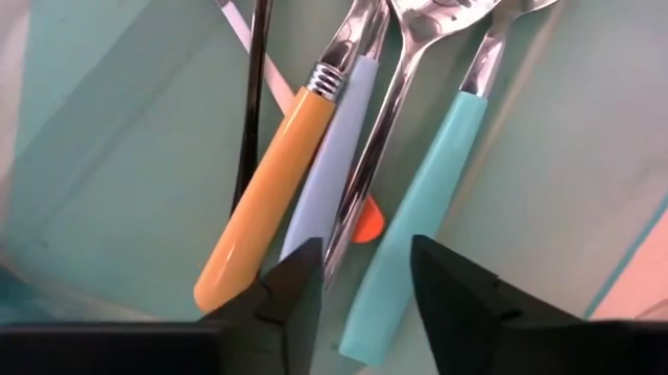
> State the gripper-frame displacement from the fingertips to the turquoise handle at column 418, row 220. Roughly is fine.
right: 2 cm, up: 0 cm, forward: 2 cm
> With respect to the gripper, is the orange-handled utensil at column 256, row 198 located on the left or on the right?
left
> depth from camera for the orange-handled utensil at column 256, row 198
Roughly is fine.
11 cm
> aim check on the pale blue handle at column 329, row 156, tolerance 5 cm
yep
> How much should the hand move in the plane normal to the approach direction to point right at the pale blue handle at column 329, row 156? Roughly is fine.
left: 1 cm, up: 3 cm
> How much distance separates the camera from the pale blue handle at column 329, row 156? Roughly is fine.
12 cm
